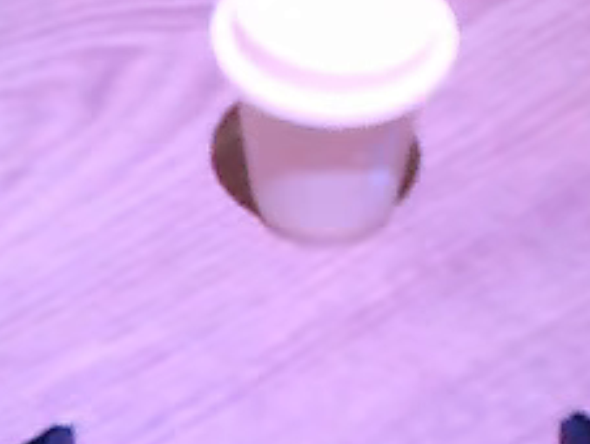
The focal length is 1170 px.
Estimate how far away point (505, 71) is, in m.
0.229
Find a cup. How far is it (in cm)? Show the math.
Location: (338, 40)
Edge pixels: (213, 43), (414, 125)
Size in the image = √((414 - 213)² + (125 - 43)²) = 217 px
True size ≈ 3.2 cm
Depth = focal length × true size / size in the image = 1170 × 3.2 / 217 = 17.3 cm
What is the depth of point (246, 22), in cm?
17.2
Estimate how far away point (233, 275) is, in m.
0.195
